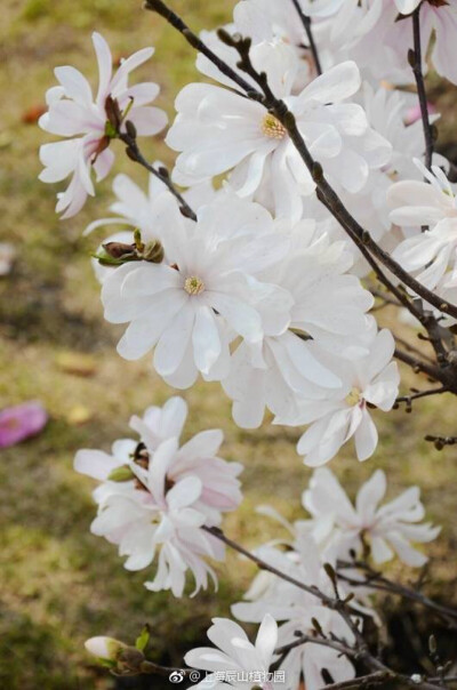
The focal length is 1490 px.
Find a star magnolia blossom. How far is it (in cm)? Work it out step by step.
Location: (267, 141)
Endpoints: (167, 136), (377, 134)
Size in the image = sqrt((377 - 167)^2 + (136 - 134)^2) = 210 px
Real size: about 8.8 cm
Distance = focal length * real size / size in the image = 1490 * 8.8 / 210 = 62.4 cm
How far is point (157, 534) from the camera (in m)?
0.71
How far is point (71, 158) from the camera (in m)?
0.68
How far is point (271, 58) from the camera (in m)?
0.63
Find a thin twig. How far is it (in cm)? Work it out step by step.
Location: (422, 87)
Endpoints: (419, 3), (430, 169)
Size in the image = sqrt((430 - 419)^2 + (169 - 3)^2) = 166 px
Real size: about 7.7 cm
Distance = focal length * real size / size in the image = 1490 * 7.7 / 166 = 69.1 cm
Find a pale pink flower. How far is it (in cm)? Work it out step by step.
Location: (91, 122)
Endpoints: (57, 211), (144, 49)
Size in the image = sqrt((144 - 57)^2 + (211 - 49)^2) = 184 px
Real size: about 8.4 cm
Distance = focal length * real size / size in the image = 1490 * 8.4 / 184 = 68.0 cm
